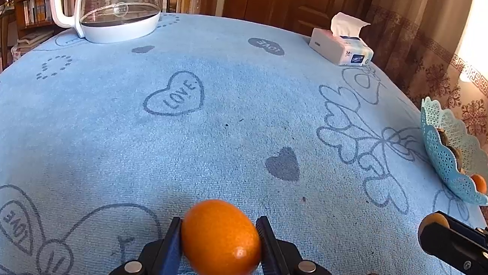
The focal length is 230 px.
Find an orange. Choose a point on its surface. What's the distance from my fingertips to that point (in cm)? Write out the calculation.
Where the fingertips would meet: at (219, 223), depth ~ 13.1 cm
Orange: at (221, 240), depth ~ 9.5 cm
Ahead = object depth - fingertip depth = 9.5 - 13.1 = -3.6 cm
Right of the fingertips ~ 0.1 cm
Down from the fingertips ~ -0.2 cm
Distance = sqrt(ahead**2 + right**2 + down**2) = sqrt((-3.6)**2 + 0.1**2 + (-0.2)**2) = 3.6 cm
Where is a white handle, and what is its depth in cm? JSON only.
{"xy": [64, 21], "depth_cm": 27.4}
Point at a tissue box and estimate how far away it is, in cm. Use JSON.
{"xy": [342, 50], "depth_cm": 36.0}
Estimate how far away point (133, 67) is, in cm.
25.1
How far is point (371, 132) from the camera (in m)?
0.242
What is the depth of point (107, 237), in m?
0.123
